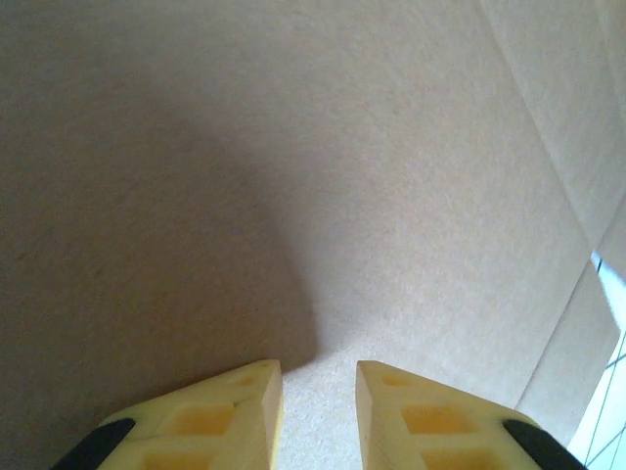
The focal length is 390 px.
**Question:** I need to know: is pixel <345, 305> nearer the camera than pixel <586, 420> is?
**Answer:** Yes.

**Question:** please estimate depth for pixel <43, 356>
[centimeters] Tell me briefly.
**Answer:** Along the camera's viewing axis, pixel <43, 356> is 6.5 cm out.

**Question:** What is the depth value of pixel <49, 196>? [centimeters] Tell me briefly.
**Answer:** Pixel <49, 196> is at a depth of 6.0 cm.

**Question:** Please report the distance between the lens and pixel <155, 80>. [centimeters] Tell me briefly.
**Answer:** Relative to the camera, pixel <155, 80> sits at a depth of 6.4 cm.

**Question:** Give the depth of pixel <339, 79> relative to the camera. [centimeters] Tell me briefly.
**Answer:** The camera sees pixel <339, 79> at a depth of 8.6 cm.

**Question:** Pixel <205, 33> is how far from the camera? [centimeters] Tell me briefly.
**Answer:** Seen from the camera, pixel <205, 33> lies at a depth of 6.7 cm.

